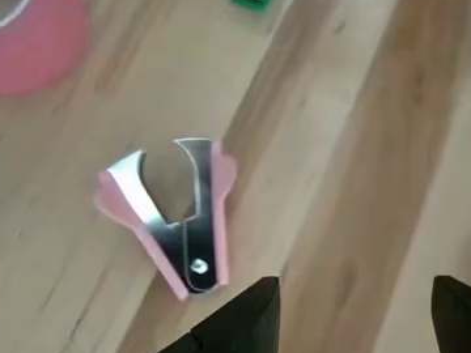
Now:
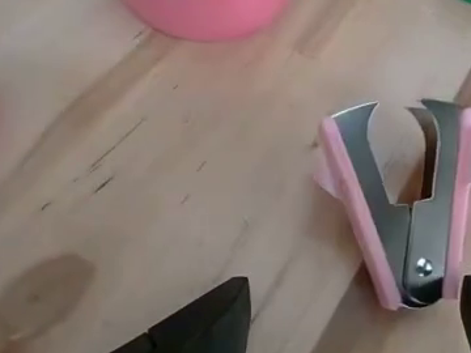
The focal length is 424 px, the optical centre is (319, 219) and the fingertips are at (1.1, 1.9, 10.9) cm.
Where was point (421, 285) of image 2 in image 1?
[199, 278]
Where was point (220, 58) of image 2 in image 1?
[34, 106]
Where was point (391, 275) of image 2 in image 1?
[176, 274]
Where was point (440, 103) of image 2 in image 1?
[193, 141]
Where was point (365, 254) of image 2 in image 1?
[154, 261]
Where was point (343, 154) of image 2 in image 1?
[120, 194]
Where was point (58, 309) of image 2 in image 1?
out of view
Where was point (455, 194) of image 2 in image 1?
[213, 208]
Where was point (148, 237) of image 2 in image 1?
out of view
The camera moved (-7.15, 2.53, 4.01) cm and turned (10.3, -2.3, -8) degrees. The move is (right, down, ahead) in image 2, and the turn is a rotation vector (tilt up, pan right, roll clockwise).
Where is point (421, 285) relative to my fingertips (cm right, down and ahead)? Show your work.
Same point in image 1: (199, 278)
Lens distortion: small
Corrected for the turn = (199, 278) rotated by (-10.3, 2.3, 8) degrees = (200, 340)
Shift in x = 200 - 421 = -221 px
Pixels from centre = 200 - 319 = -119 px
Depth = (focal length * move right - pixels from centre * move ahead) / shift = (424 * (-7.15) - (-119) * 4.01) / (-221) = (-3031.6 - (-477.19)) / (-221) = -2554.41 / (-221) = 11.6 cm
Right of the camera = (x - centre x) * depth / focal length = (421 - 319) * 11.6 / 424 = 2.8 cm
Down from the camera = (y - centre y) * depth / focal length = (285 - 219) * 11.6 / 424 = 1.8 cm
Offset = (right, down, depth) - fingertips = (2.8, 1.8, 11.6) - (1.1, 1.9, 10.9) = (1.7, -0.1, 0.7) cm
Is that point where the fingertips would close? maybe
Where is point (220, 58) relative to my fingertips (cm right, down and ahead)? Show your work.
Same point in image 1: (34, 106)
Lens distortion: small
Corrected for the turn = (34, 106) rotated by (-10.3, 2.3, 8) degrees = (80, 152)
Shift in x = 80 - 220 = -140 px
Pixels from centre = 80 - 319 = -239 px
Depth = (focal length * move right - pixels from centre * move ahead) / shift = (424 * (-7.15) - (-239) * 4.01) / (-140) = (-3031.6 - (-958.39)) / (-140) = -2073.21 / (-140) = 14.8 cm
Right of the camera = (x - centre x) * depth / focal length = (220 - 319) * 14.8 / 424 = -3.5 cm
Down from the camera = (y - centre y) * depth / focal length = (58 - 219) * 14.8 / 424 = -5.6 cm
Offset = (right, down, depth) - fingertips = (-3.5, -5.6, 14.8) - (1.1, 1.9, 10.9) = (-4.6, -7.5, 3.9) cm
Is that point where the fingertips would close? no
